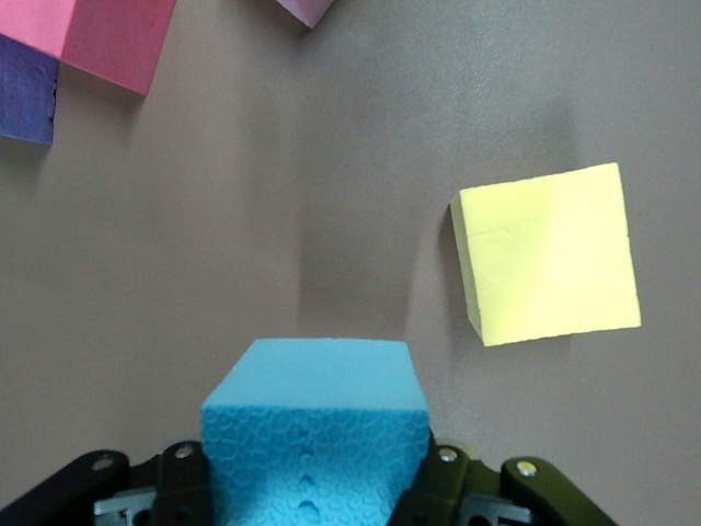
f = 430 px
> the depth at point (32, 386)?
~0.280m
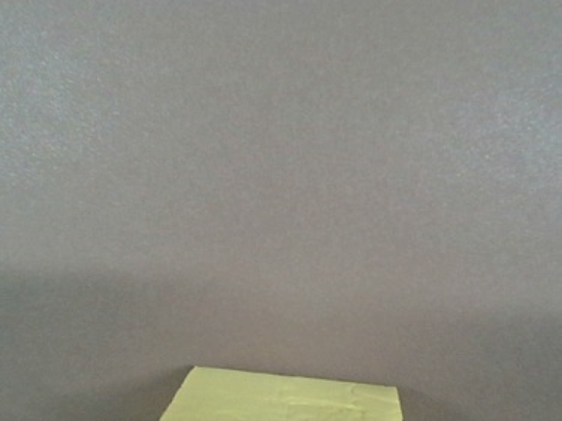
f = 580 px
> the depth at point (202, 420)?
~0.137m
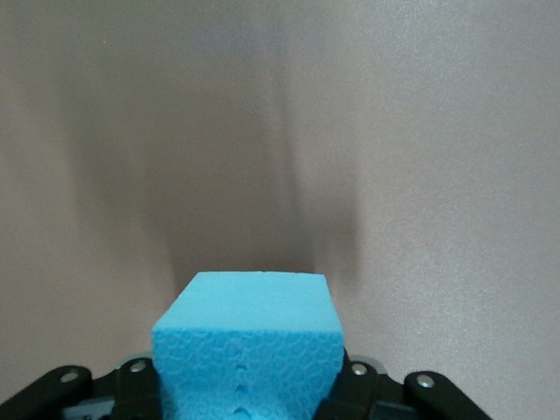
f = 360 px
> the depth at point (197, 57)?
~0.171m
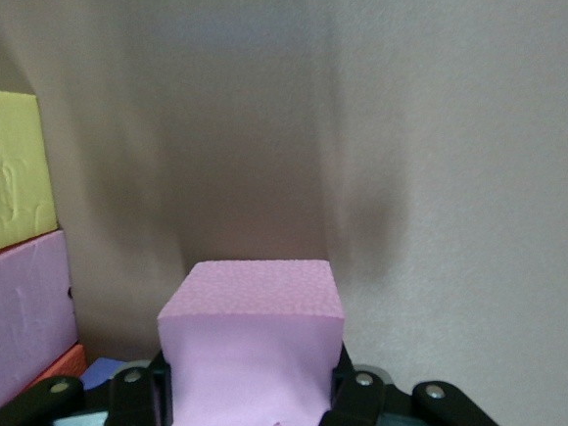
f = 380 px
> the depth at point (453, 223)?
~0.161m
